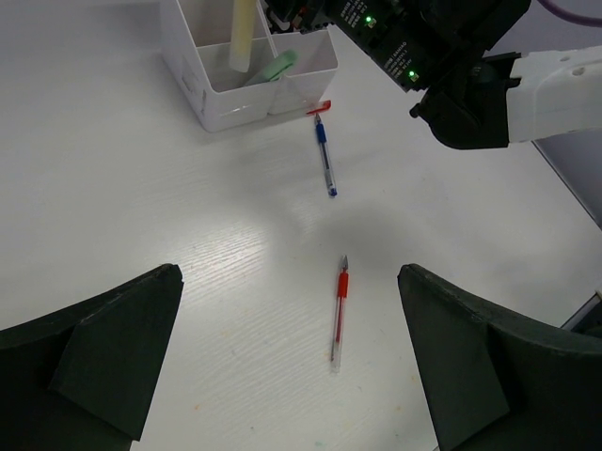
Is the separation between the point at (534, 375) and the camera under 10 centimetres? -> Yes
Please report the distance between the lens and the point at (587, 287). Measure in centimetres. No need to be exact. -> 58 centimetres
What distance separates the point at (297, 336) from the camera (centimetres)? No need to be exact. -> 39 centimetres
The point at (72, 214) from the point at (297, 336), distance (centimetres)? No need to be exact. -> 26 centimetres
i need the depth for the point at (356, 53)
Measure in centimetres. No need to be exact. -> 63 centimetres
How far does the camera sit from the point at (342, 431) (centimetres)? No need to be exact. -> 36 centimetres
